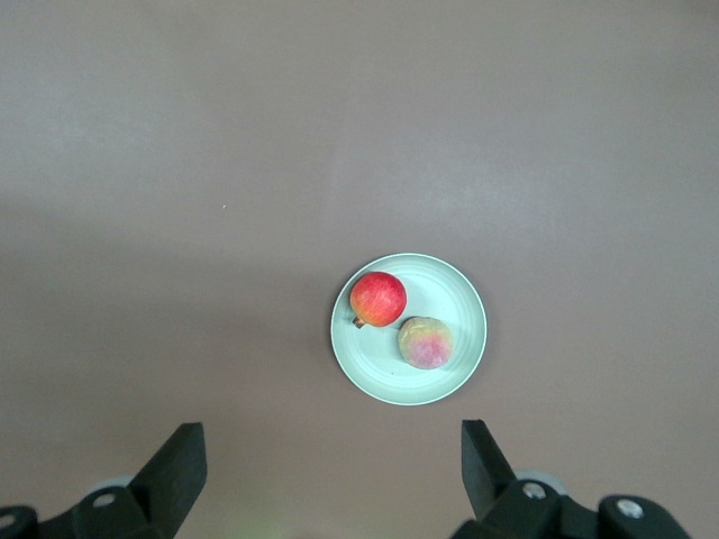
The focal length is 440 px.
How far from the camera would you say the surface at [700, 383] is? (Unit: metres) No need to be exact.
The depth is 0.64 m.
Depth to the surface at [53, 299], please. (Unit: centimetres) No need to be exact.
The camera is 68 cm from the surface at [53, 299].
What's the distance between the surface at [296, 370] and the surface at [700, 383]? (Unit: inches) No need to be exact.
Looks like 24 in.
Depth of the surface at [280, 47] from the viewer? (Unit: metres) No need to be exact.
I'd estimate 0.63 m.
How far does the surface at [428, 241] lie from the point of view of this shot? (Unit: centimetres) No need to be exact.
Approximately 64 cm.
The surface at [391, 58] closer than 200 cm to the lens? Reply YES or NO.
YES
